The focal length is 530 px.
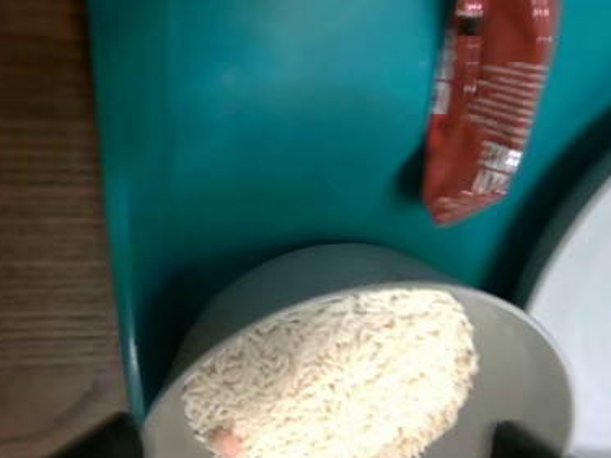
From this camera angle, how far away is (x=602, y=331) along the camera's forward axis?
0.628ft

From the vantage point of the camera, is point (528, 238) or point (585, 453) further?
point (585, 453)

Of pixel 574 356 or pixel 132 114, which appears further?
pixel 574 356

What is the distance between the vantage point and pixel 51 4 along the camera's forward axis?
12.4cm

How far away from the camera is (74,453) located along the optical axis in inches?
2.91

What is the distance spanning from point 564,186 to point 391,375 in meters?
0.081

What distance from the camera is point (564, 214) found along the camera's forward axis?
160mm

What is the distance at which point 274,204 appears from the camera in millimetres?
149

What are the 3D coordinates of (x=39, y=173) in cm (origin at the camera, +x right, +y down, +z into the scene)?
(-6.9, -1.4, 13.8)

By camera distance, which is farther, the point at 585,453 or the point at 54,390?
the point at 585,453

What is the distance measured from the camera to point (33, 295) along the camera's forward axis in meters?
0.152

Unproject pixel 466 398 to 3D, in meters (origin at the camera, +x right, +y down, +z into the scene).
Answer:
(0.055, 0.058, 0.178)

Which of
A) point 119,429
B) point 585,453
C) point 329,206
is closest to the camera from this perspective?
point 119,429

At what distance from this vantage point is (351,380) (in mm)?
169

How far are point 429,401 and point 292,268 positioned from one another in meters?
0.078

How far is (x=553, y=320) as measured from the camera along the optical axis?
7.11 inches

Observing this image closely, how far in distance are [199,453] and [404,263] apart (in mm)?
92

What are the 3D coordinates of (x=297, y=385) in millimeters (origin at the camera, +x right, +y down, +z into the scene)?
(-3, 50, 167)

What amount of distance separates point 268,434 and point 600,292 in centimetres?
12.5

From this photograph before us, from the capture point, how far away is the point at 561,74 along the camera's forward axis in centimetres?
14.9

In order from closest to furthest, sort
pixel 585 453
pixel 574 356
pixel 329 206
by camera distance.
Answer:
pixel 329 206 < pixel 574 356 < pixel 585 453

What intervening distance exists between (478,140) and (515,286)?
6.4 cm

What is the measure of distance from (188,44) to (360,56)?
4.3cm
